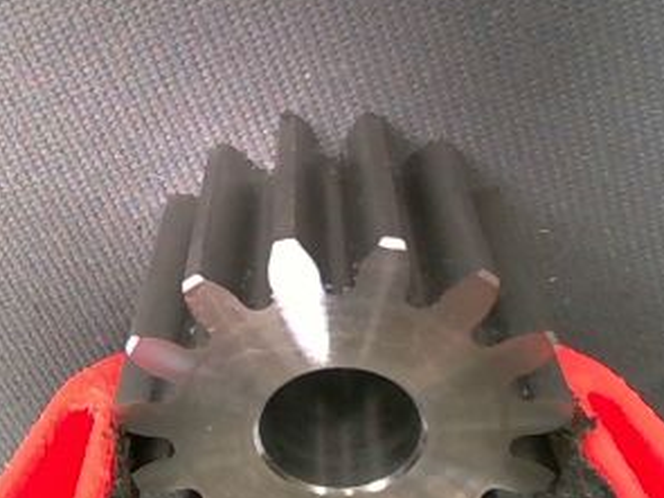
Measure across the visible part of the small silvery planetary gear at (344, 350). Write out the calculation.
Real size ≈ 3.4 cm
Edges: (162, 439), (496, 277)
Size in pixels = sqrt((496 - 162)^2 + (439 - 277)^2) = 371 px
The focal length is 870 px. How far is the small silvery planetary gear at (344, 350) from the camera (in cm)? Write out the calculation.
Depth = focal length * real size / size in pixels = 870 * 3.4 / 371 = 8.0 cm
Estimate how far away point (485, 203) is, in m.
0.092
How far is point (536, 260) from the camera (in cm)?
9.8
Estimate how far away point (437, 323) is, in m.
0.073
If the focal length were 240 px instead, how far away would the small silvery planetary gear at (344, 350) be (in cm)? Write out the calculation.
Depth = focal length * real size / size in pixels = 240 * 3.4 / 371 = 2.2 cm
